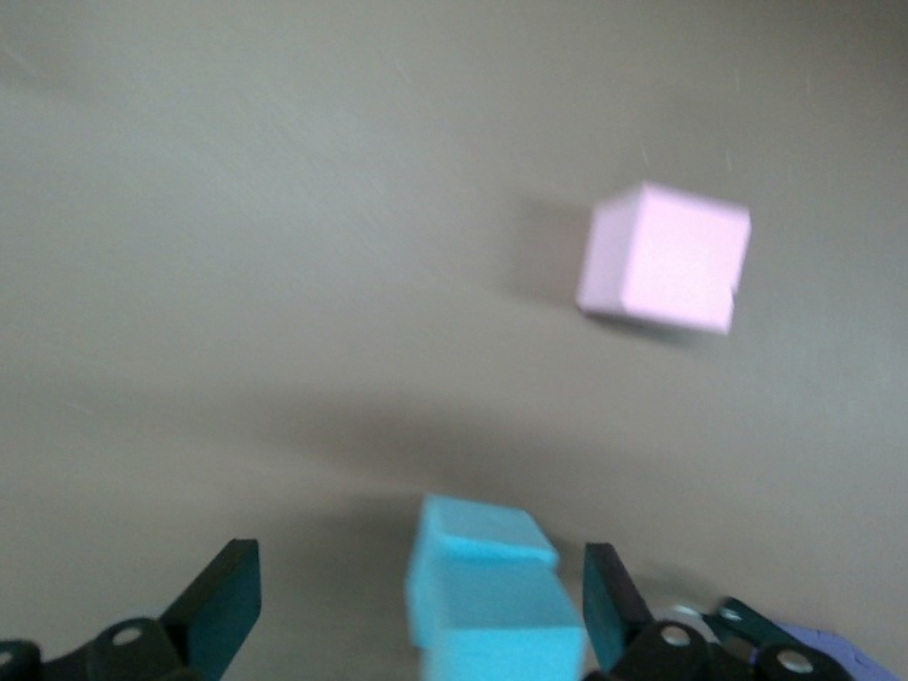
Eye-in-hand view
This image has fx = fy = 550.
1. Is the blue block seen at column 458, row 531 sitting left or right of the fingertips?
right
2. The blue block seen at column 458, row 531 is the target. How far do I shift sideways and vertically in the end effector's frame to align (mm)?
10 to the right; 46 down
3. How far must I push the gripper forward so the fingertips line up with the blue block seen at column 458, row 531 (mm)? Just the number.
122
